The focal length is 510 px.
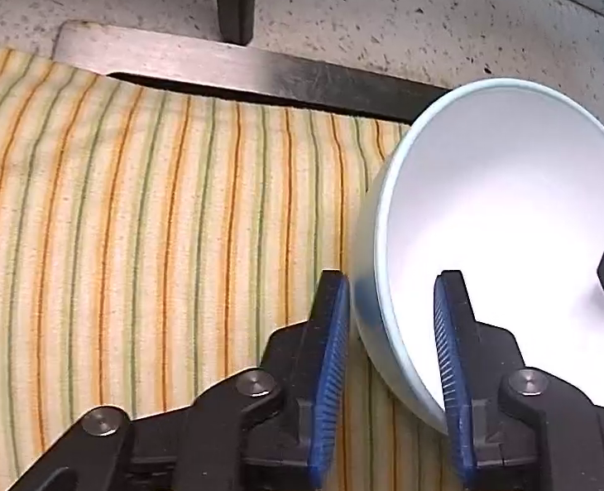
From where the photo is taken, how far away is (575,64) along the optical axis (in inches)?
10.68

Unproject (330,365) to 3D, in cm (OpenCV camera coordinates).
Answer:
(0.5, 2.2, 9.2)

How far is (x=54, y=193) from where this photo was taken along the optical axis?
13.9 cm

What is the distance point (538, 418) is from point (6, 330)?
13.4 cm

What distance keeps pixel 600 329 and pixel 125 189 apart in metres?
0.159

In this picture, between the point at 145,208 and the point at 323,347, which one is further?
the point at 145,208

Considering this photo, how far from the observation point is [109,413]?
0.260ft

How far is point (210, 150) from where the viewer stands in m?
0.159

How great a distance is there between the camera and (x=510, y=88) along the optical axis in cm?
13.4

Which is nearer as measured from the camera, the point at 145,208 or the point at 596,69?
the point at 145,208

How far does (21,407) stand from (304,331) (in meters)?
0.092

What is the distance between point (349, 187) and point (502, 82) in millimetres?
64

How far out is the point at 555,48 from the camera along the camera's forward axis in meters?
0.267

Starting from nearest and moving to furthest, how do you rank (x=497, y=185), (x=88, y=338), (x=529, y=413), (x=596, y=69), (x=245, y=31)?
(x=529, y=413), (x=88, y=338), (x=497, y=185), (x=245, y=31), (x=596, y=69)

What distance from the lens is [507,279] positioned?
0.529 feet

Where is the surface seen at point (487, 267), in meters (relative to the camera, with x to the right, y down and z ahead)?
(0.060, 0.009, 0.160)

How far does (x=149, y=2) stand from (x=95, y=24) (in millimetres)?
25

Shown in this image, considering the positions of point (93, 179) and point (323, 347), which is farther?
point (93, 179)

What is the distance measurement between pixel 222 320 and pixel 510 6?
0.242 meters

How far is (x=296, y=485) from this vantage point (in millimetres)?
73

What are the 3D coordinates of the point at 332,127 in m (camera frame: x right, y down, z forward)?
(0.011, -0.043, 0.184)

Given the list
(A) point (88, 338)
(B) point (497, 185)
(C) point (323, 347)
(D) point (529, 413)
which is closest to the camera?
(D) point (529, 413)

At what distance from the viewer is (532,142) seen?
0.150 meters
